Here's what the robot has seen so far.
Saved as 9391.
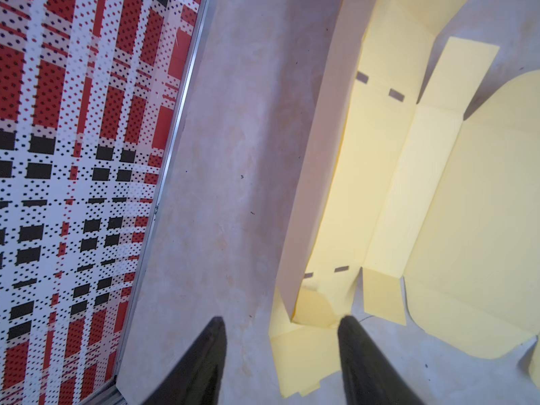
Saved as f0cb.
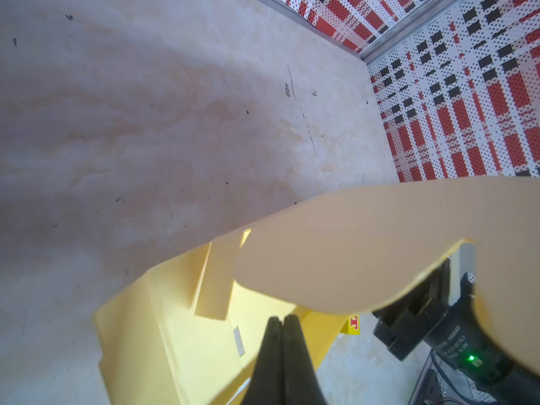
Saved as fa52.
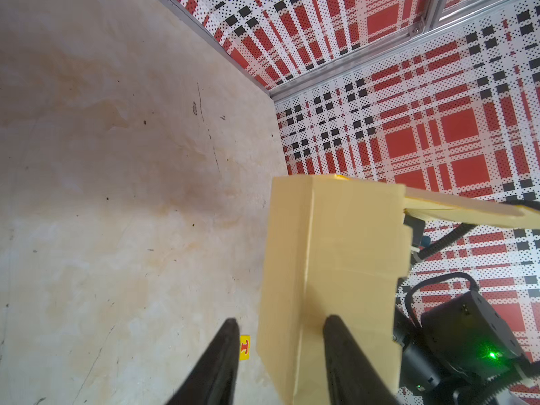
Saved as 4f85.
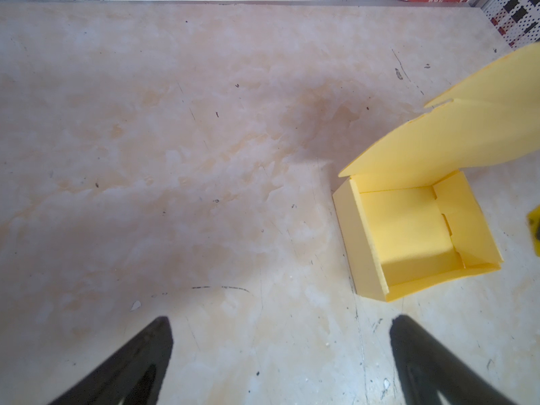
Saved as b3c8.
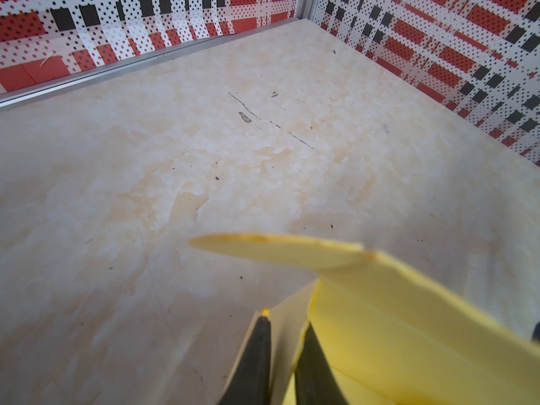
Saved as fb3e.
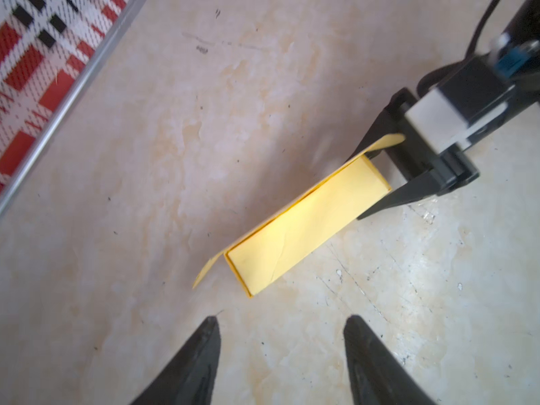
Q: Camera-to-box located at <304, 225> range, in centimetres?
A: 19.4 cm
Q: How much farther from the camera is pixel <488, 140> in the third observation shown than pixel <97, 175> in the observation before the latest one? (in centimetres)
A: 31.3 cm
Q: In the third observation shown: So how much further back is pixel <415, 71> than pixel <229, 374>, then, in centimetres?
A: 51.9 cm
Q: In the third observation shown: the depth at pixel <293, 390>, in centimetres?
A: 8.3 cm
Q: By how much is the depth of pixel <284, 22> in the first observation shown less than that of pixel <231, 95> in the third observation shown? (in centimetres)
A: 21.6 cm
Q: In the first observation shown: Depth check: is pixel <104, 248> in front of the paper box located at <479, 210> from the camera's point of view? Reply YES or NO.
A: NO
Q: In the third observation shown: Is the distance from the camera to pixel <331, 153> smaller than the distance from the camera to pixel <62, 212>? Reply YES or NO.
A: NO
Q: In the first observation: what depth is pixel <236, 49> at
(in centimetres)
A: 31.0 cm
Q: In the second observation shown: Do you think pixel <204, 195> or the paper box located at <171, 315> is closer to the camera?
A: The paper box located at <171, 315>
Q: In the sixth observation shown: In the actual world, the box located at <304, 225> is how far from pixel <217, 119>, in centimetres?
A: 23.2 cm
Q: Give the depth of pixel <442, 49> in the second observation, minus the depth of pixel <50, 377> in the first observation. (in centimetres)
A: 14.4 cm
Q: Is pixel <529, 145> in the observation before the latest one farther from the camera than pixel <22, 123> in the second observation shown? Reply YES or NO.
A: YES
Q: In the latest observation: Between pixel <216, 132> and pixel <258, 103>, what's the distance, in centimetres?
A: 7.6 cm
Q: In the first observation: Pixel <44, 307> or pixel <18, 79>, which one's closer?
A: Pixel <18, 79>
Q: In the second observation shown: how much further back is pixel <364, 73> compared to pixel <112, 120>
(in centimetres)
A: 40.0 cm
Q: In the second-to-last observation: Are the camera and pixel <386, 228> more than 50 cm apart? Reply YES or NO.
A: NO
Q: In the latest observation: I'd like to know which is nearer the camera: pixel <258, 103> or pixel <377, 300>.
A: Pixel <377, 300>
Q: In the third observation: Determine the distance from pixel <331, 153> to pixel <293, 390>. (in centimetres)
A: 69.1 cm
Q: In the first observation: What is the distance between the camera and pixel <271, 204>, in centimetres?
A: 28.9 cm
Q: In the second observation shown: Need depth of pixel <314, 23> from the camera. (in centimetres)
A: 52.2 cm
